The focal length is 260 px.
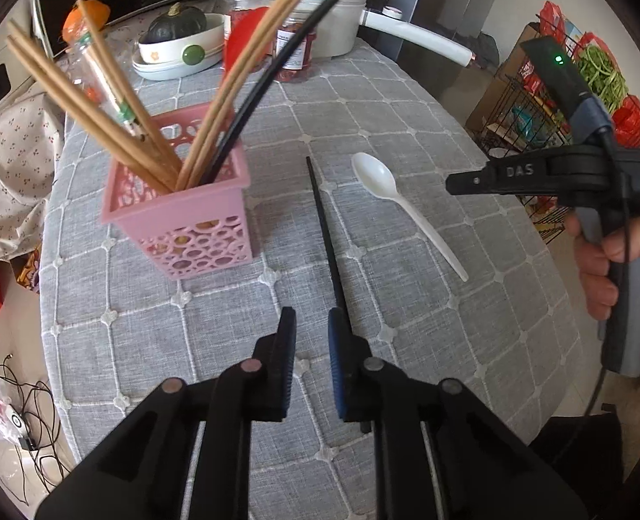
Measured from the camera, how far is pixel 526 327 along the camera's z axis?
20.1 cm

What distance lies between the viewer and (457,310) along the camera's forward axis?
203 millimetres

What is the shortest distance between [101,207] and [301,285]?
0.217 meters

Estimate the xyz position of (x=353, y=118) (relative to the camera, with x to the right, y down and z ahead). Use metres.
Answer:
(0.043, -0.174, 0.284)

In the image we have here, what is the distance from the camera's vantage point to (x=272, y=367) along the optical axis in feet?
0.263

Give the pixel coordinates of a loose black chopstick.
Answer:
[324,230]

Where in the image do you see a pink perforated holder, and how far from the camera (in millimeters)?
(183, 222), 118 millimeters

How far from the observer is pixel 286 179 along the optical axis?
231 mm

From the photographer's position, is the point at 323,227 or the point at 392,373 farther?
the point at 323,227

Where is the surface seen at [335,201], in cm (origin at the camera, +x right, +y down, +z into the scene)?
(1.4, -5.3, 22.9)

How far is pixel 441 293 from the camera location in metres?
0.207

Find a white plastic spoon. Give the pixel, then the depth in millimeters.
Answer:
(401, 206), 237 millimeters

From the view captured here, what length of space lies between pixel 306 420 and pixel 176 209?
15.5 cm

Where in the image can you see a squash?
(175, 33)

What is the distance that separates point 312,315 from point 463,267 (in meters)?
0.151

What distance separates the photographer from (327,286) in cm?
19.6

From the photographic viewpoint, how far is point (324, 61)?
0.335m

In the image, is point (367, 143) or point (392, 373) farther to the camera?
point (367, 143)

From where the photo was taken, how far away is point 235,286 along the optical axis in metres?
0.185

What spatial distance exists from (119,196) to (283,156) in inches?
6.79

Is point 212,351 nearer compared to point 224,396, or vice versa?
point 224,396
